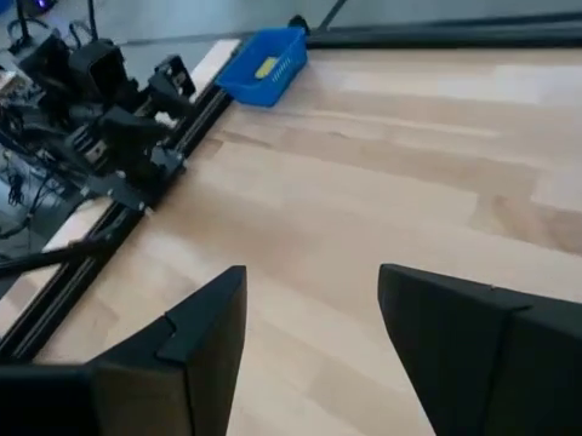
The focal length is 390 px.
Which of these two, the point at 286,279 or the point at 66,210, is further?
the point at 66,210

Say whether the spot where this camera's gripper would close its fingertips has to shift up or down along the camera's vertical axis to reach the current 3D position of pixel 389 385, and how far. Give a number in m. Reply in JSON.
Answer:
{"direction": "down", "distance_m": 0.141}

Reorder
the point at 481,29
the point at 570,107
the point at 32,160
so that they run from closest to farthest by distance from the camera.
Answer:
the point at 570,107 < the point at 481,29 < the point at 32,160

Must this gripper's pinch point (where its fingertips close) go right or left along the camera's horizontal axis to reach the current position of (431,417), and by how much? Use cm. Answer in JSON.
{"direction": "right", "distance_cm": 2.1}

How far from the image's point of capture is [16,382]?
3.3 centimetres

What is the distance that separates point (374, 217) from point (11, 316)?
0.630 meters

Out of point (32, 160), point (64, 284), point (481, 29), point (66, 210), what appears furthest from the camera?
point (32, 160)

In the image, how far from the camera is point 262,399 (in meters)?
0.416

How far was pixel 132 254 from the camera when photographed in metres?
0.626

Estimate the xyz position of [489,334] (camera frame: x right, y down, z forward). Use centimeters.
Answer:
(3.2, 1.9, 6.5)

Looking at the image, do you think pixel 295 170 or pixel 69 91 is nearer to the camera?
pixel 69 91

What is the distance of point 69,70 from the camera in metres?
0.460

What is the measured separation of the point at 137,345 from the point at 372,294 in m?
0.392

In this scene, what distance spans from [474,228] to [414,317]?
1.254 feet

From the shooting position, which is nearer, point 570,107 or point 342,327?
point 342,327

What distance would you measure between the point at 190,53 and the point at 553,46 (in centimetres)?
274.1

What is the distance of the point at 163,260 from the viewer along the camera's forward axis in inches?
23.32

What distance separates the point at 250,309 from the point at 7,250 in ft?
7.043

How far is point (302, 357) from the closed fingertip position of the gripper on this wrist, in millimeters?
341

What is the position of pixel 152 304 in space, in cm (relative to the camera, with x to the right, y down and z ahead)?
(-19.7, 12.3, 55.2)

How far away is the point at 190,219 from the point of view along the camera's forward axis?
618mm

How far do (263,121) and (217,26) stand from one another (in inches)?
102.67

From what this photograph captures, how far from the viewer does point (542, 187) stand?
42.5 cm

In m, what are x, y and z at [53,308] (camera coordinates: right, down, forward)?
(-0.371, 0.141, 0.604)

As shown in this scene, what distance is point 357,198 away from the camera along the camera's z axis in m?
0.514

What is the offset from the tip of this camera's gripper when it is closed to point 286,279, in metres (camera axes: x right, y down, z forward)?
(-0.013, 0.057, 0.377)

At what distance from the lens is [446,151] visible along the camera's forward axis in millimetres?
499
